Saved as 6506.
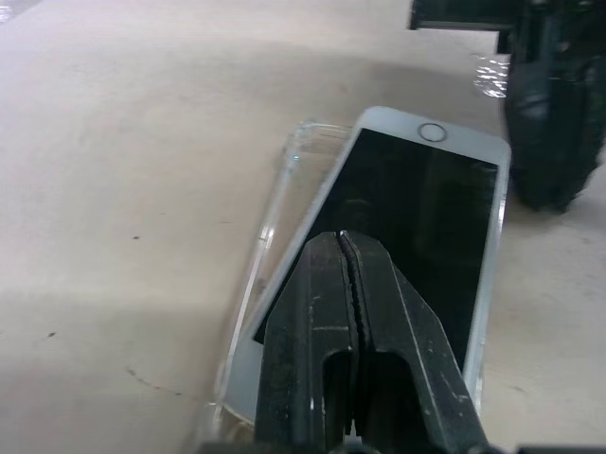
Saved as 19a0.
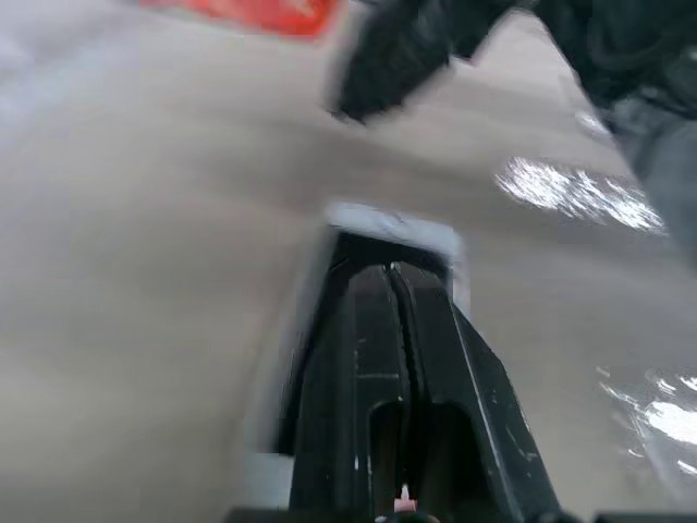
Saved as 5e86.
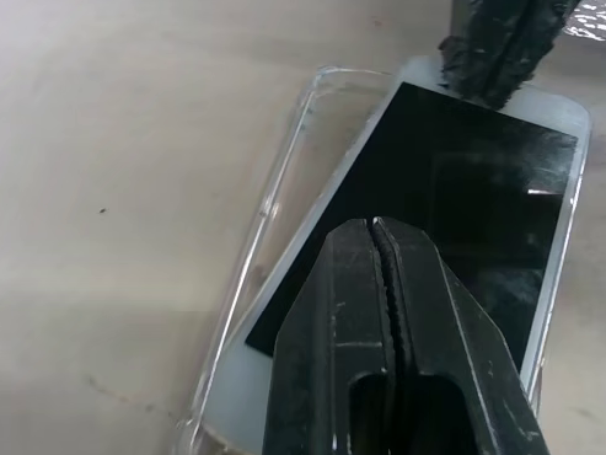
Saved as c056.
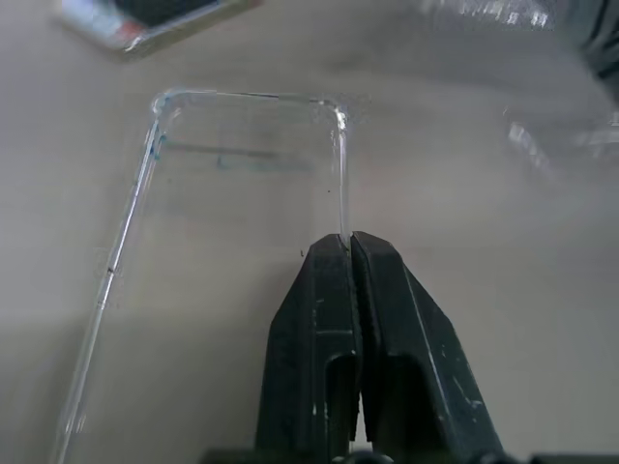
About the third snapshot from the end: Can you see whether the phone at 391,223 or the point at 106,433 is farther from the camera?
The farther one is the phone at 391,223.

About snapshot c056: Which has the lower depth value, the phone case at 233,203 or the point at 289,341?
The closer one is the point at 289,341.

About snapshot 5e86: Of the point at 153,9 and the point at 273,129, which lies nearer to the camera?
Going with the point at 273,129.

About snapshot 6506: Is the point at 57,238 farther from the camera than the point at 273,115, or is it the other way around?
The farther one is the point at 273,115.

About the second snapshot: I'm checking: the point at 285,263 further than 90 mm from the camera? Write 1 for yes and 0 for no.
1

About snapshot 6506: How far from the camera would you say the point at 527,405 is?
Depth: 93 mm.

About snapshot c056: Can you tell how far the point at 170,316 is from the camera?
97 mm or so.

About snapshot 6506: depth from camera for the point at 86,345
The point at 86,345 sits about 97 mm away.

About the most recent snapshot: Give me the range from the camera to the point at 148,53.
166 mm.

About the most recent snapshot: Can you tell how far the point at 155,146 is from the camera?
Close to 127 mm.

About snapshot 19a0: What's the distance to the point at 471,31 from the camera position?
The camera is 153 mm from the point at 471,31.

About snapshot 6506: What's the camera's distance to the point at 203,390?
I'd say 90 mm.

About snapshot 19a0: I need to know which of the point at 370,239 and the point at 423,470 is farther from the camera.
The point at 370,239 is farther.

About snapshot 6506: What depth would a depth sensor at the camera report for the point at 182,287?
Roughly 109 mm from the viewpoint.

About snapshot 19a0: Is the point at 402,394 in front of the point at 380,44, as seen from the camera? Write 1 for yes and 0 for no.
1

